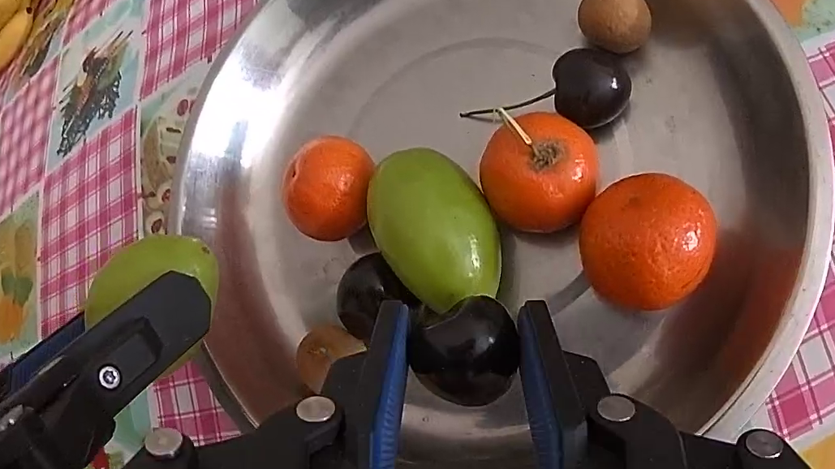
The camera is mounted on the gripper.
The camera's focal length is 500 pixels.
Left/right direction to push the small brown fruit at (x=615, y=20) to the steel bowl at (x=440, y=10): left.
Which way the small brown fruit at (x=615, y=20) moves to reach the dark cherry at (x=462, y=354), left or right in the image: left.
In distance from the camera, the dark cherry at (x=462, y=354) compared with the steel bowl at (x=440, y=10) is closer.
